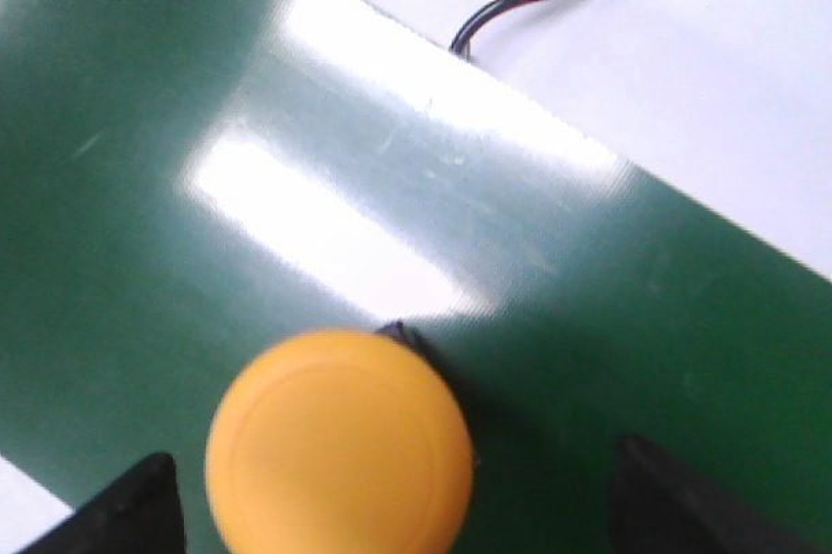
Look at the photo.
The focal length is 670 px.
Quick one: lateral offset from the jaws to the yellow button seen at column 341, row 466?
=> My estimate is 1.0 centimeters to the left.
Estimate the vertical offset, in the tool frame, from the end-effector axis to the yellow button seen at column 341, row 466.
=> Offset is 1.5 centimeters up.
